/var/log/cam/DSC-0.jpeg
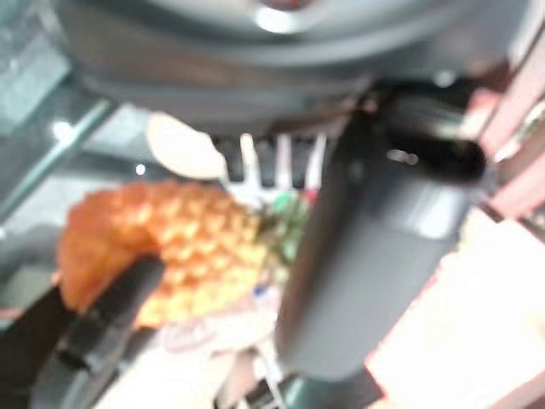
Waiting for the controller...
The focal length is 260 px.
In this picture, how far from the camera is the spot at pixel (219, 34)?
Seen from the camera, the spot at pixel (219, 34) lies at a depth of 42 millimetres.
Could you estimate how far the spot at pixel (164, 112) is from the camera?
Relative to the camera, the spot at pixel (164, 112) sits at a depth of 66 millimetres.
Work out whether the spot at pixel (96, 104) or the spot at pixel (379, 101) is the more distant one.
For the spot at pixel (96, 104) versus the spot at pixel (379, 101), the deeper object is the spot at pixel (96, 104).
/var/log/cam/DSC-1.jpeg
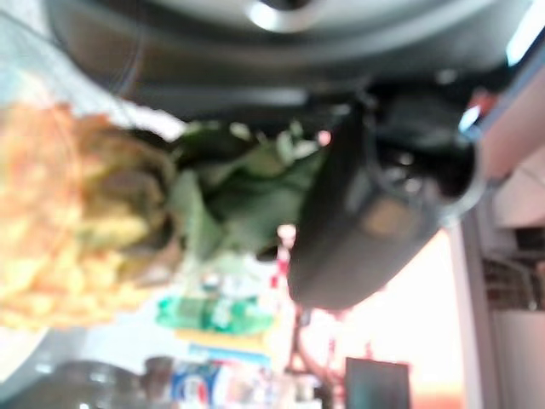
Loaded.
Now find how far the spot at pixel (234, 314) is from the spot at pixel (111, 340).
distance from the spot at pixel (111, 340) to the spot at pixel (234, 314) is roughly 176 millimetres
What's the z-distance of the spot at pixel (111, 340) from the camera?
The camera sees the spot at pixel (111, 340) at a depth of 372 millimetres.
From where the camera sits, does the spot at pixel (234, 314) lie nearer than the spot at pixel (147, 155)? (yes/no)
no
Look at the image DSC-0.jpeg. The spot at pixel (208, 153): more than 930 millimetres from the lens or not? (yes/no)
no
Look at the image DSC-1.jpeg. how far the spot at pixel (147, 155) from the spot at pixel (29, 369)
distance from the spot at pixel (147, 155) to the spot at pixel (29, 369) is roughly 337 millimetres
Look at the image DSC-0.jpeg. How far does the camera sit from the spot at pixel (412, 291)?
From the lens, the spot at pixel (412, 291) is about 61 millimetres away.
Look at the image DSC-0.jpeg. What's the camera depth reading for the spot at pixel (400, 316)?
The distance from the camera to the spot at pixel (400, 316) is 68 millimetres.
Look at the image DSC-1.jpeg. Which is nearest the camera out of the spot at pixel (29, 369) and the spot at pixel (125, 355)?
Of the spot at pixel (29, 369) and the spot at pixel (125, 355), the camera is closer to the spot at pixel (29, 369).
